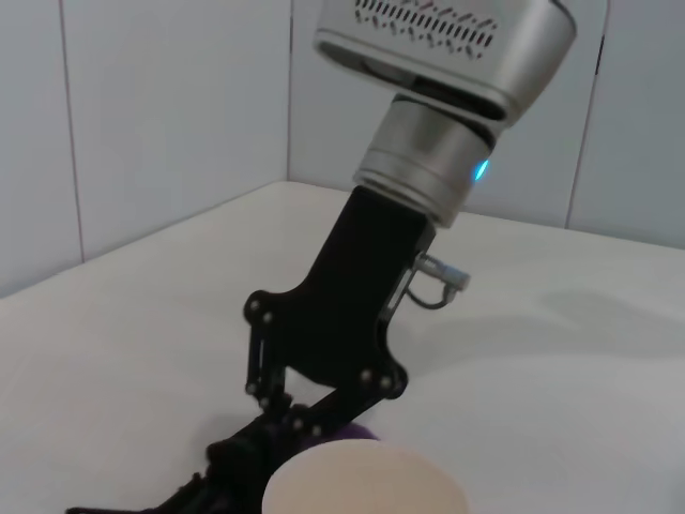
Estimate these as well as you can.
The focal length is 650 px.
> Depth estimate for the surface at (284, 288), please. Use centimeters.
Maybe 60.9 centimeters.
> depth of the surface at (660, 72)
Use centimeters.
Its depth is about 75.4 centimeters.
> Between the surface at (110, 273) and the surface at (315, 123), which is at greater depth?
The surface at (315, 123) is more distant.
